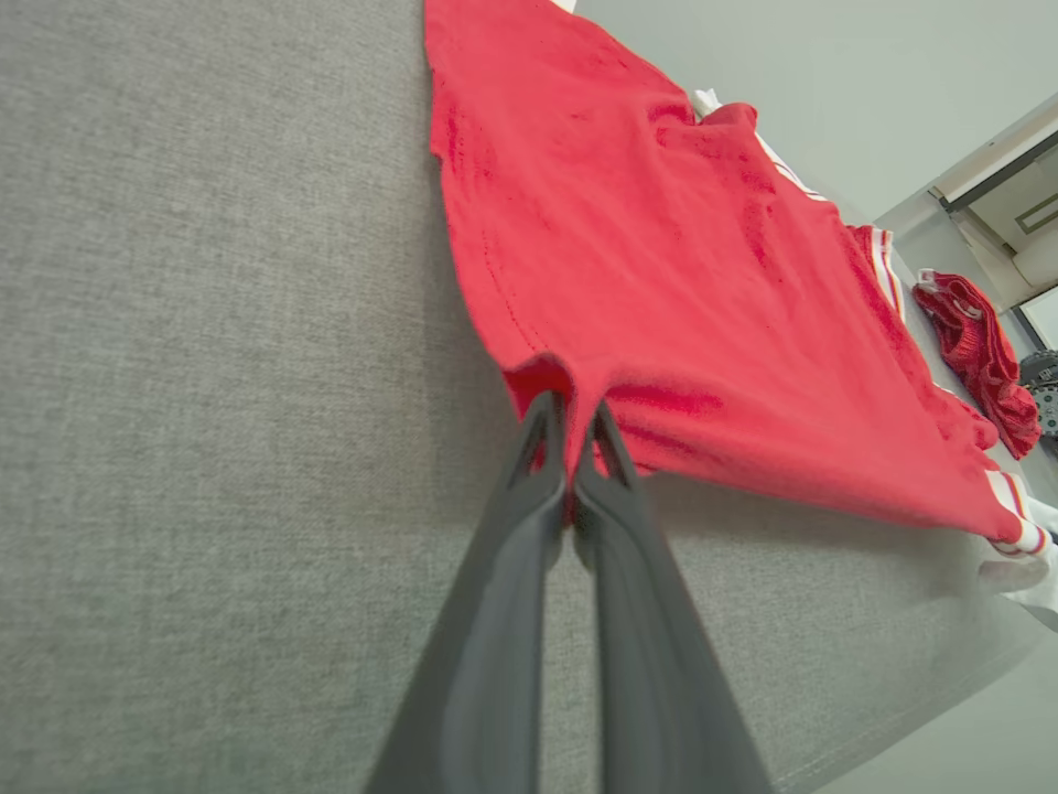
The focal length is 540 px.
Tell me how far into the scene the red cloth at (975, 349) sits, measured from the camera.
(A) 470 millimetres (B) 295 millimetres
(A) 470 millimetres
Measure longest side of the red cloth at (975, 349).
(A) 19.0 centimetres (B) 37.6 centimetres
(A) 19.0 centimetres
